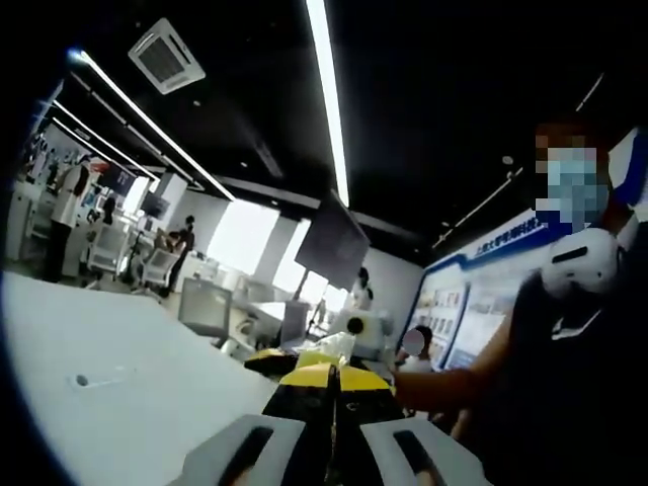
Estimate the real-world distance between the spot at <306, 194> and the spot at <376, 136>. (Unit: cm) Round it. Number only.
230
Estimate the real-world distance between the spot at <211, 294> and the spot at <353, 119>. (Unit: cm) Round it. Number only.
226
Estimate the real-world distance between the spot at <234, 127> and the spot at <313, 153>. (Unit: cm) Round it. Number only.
141
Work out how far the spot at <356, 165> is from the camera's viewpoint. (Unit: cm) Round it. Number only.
284
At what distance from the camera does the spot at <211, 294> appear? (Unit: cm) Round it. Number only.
137
